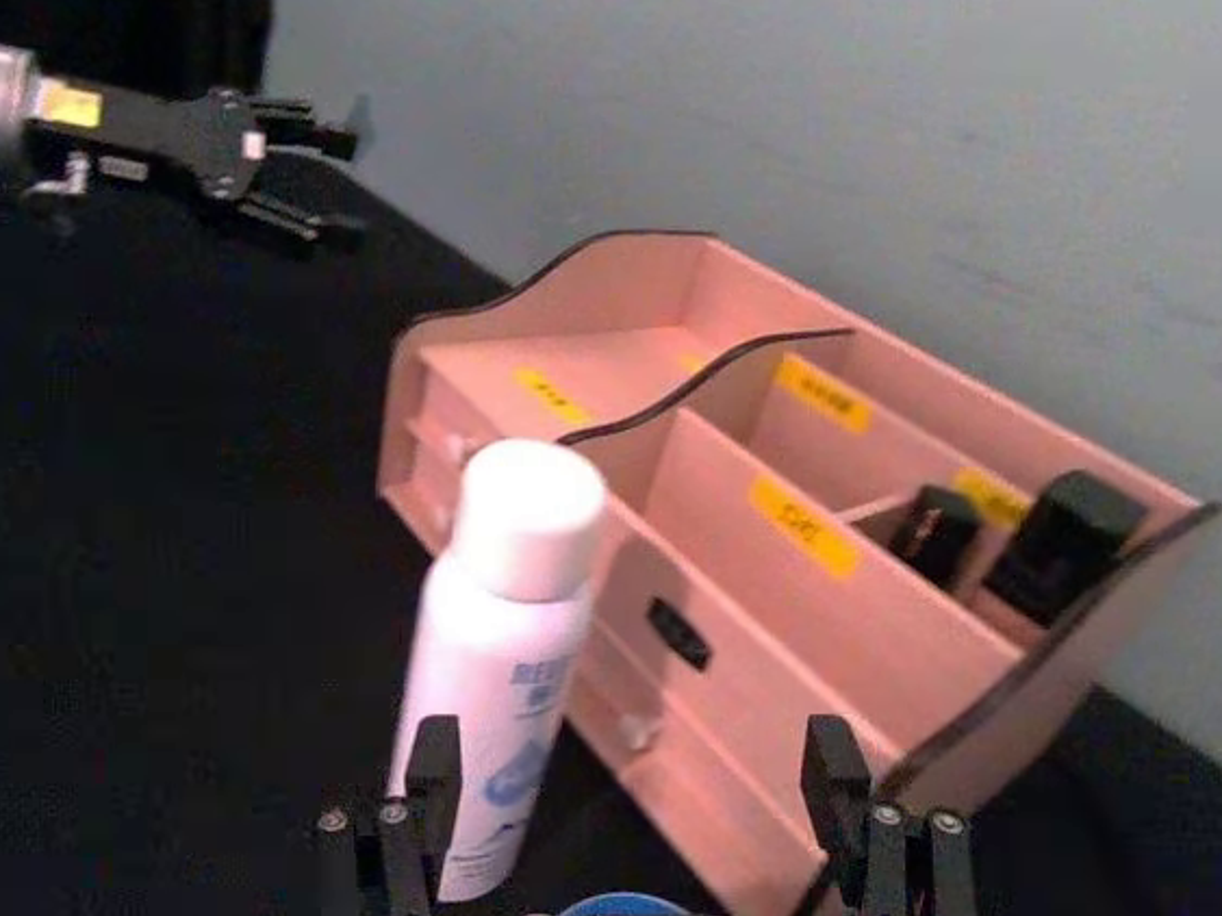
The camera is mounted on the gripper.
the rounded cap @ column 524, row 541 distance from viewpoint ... 19.3 cm
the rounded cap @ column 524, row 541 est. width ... 3.3 cm
